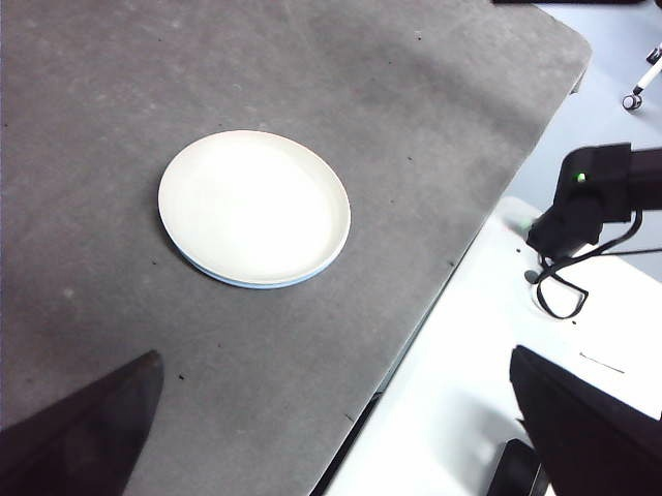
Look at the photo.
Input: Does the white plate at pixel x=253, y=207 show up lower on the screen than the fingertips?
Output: No
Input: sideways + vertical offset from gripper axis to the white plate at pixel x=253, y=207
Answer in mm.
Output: 97 mm left; 70 mm down
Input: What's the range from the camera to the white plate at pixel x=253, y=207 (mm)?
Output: Approximately 529 mm
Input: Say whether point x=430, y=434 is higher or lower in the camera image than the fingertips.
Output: Lower
